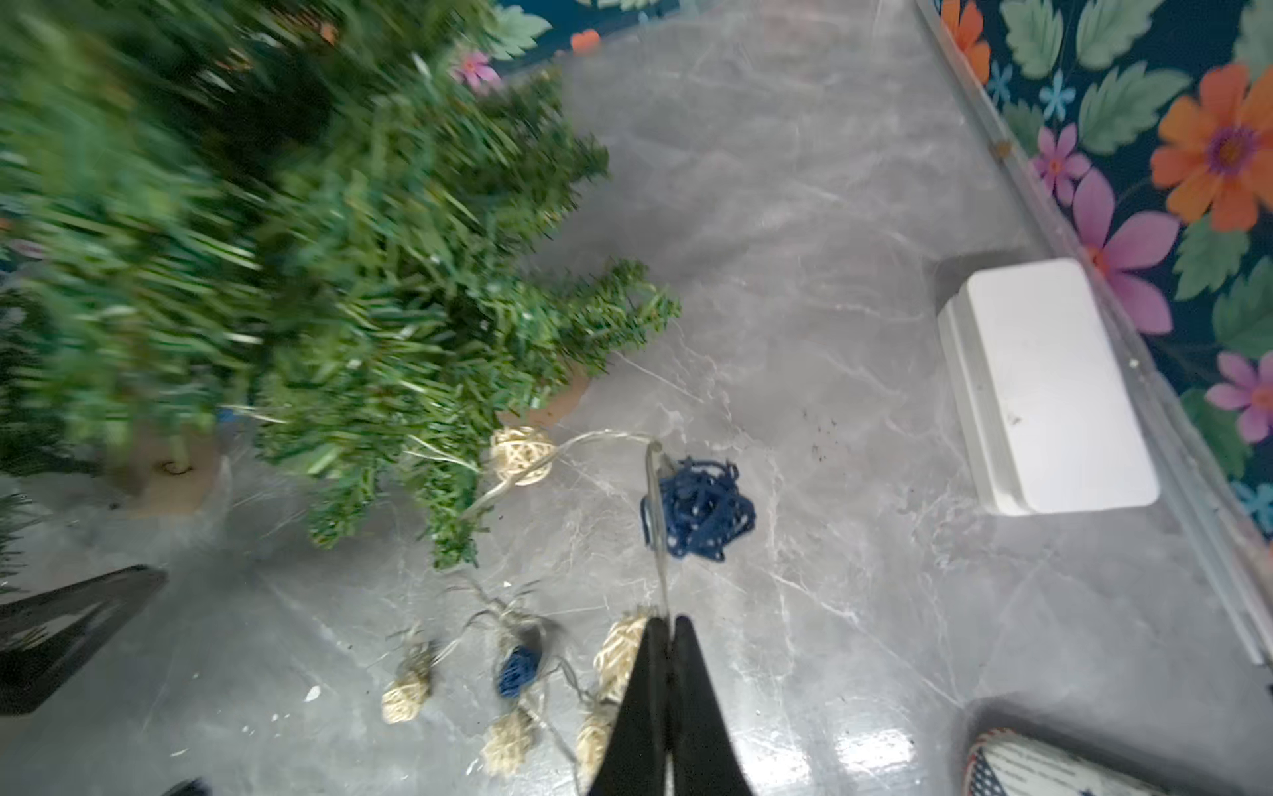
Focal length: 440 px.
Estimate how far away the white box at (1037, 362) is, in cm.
24.6
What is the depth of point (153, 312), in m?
0.126
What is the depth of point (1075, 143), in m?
0.344
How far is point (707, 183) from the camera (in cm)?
40.9
